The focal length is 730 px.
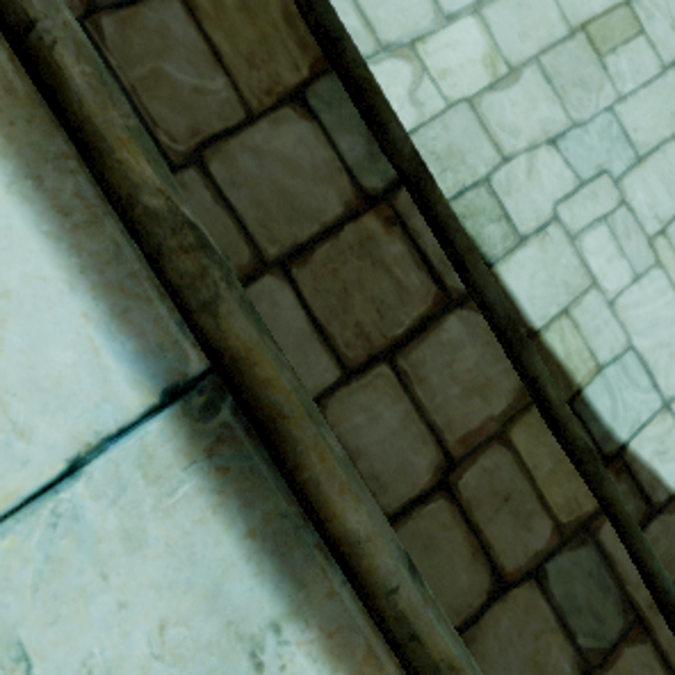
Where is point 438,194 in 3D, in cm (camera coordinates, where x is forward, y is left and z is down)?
(217, -31, -44)

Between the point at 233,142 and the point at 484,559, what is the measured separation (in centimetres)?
140

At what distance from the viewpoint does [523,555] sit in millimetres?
2236

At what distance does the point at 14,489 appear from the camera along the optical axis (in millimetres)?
846

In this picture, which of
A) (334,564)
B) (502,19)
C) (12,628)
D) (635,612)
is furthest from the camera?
(502,19)

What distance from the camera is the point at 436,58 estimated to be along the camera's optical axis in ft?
9.91

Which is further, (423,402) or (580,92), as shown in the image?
(580,92)

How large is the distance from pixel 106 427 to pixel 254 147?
1.30 metres

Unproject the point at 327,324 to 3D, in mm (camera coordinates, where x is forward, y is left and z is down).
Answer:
(2058, 26, -45)

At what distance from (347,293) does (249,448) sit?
1177 mm

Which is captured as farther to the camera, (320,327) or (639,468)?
(639,468)

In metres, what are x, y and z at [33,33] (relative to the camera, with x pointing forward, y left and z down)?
(0.83, 0.36, -0.36)

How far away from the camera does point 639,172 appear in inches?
133

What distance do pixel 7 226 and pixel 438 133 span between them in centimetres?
242

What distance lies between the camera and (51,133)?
87 centimetres

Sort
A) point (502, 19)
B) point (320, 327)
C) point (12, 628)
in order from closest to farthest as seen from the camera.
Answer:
point (12, 628), point (320, 327), point (502, 19)

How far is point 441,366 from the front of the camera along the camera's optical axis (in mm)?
2175

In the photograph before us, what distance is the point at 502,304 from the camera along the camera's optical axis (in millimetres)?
2226

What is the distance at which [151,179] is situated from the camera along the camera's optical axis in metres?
0.87

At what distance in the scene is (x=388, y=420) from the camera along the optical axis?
6.92ft

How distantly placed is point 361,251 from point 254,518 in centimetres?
128

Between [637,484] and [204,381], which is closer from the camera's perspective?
[204,381]

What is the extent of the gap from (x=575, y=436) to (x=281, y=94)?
137 centimetres
